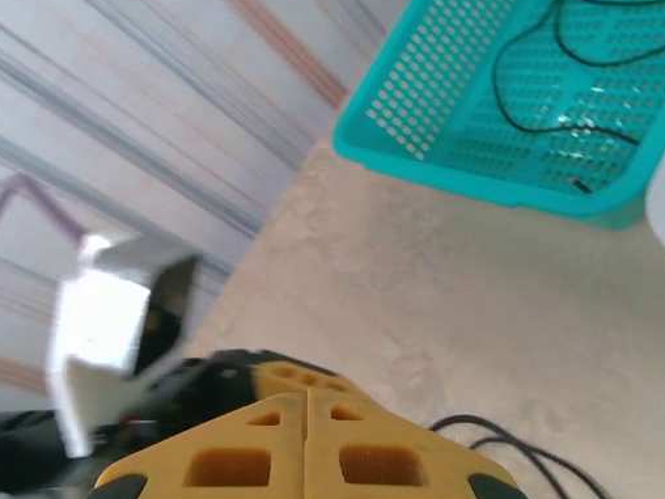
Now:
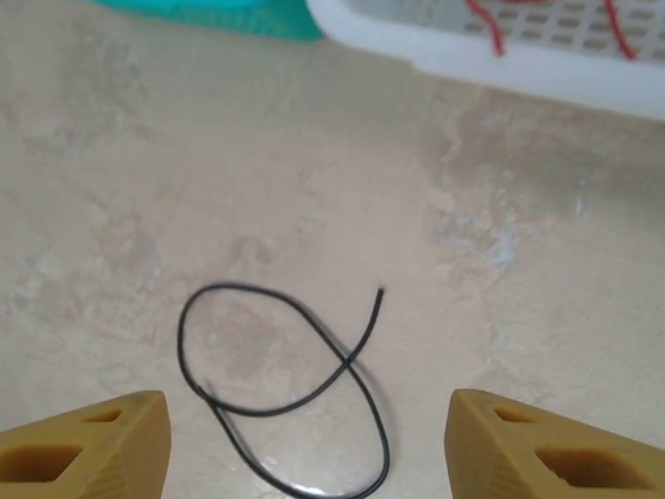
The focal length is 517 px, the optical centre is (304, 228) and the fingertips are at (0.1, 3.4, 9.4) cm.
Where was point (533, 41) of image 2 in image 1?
out of view
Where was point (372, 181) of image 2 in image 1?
out of view
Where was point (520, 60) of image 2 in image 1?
out of view
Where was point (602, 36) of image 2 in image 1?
out of view
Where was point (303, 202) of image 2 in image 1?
[601, 379]
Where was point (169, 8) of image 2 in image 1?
[507, 203]
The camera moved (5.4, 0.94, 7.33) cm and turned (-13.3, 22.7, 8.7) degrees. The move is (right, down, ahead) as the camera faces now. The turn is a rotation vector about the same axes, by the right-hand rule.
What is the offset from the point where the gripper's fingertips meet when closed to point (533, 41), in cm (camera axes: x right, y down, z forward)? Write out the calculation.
Same point in image 1: out of view, so can't triangulate
Depth by eye ≈ 27.7 cm
Right of the camera ≈ 12.4 cm
Down from the camera ≈ -10.1 cm
Offset = (right, down, depth) - fingertips = (12.4, -10.1, 27.7) - (0.1, 3.4, 9.4) = (12.3, -13.5, 18.3) cm
Would the fingertips close on that exact spot? no
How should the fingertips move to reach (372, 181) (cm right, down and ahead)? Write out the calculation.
Same point in image 1: out of view, so can't triangulate
Depth by eye ≈ 30.5 cm
Right of the camera = (x - centre x) · depth / focal length = (372 - 304) · 30.5 / 517 = 4.0 cm
Down from the camera = (y - centre y) · depth / focal length = (181 - 228) · 30.5 / 517 = -2.8 cm
Offset = (right, down, depth) - fingertips = (4.0, -2.8, 30.5) - (0.1, 3.4, 9.4) = (3.9, -6.2, 21.1) cm
Would the fingertips close on that exact spot? no
